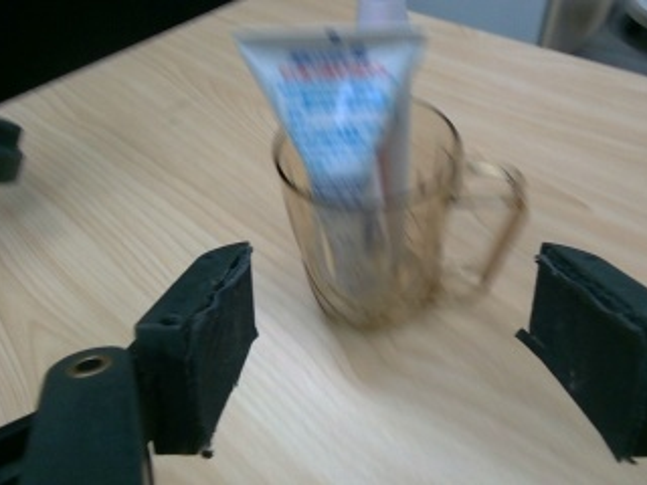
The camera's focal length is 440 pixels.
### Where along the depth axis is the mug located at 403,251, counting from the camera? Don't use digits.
Twenty-one centimetres.

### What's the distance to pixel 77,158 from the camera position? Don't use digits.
Thirty-seven centimetres.

